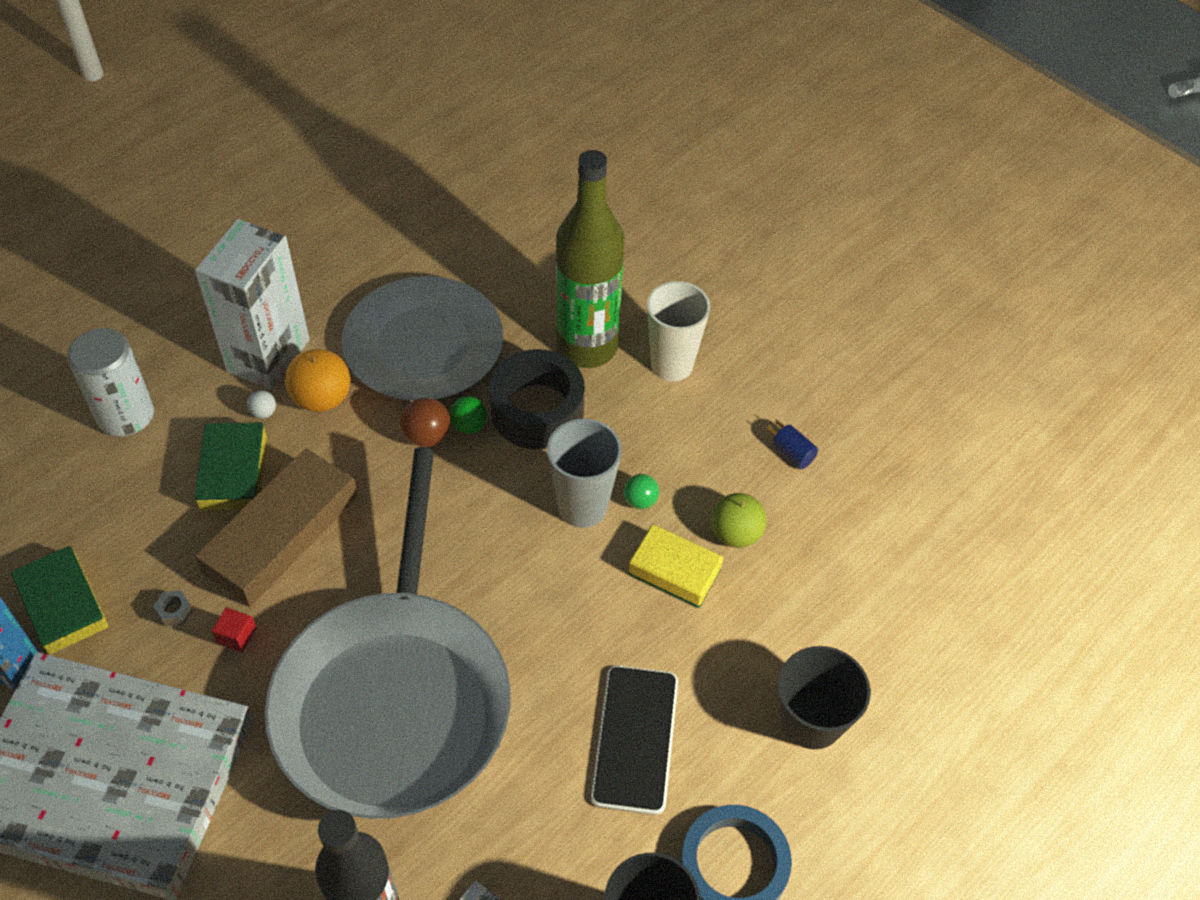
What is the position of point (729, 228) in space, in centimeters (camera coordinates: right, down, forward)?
(16.9, -28.9, 178.8)

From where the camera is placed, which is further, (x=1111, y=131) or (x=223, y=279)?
(x=1111, y=131)

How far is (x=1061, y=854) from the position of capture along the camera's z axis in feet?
4.35

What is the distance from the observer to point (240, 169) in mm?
1825

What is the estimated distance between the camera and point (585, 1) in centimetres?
204.6

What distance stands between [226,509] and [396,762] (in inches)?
14.22

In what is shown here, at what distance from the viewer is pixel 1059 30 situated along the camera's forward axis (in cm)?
202.1

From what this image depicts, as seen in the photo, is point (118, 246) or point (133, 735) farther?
point (118, 246)

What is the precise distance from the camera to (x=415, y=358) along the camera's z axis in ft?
5.40

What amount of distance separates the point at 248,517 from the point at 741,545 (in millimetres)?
532

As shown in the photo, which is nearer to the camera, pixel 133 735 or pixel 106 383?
pixel 133 735

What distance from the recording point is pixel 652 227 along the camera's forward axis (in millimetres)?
1785

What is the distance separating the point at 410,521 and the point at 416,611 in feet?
0.32

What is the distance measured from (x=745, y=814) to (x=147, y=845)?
0.56 metres

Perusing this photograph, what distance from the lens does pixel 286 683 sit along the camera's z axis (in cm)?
137.2

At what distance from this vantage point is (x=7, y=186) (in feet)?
5.89

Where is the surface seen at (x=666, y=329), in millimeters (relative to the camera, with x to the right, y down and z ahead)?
(75, -136, 1551)
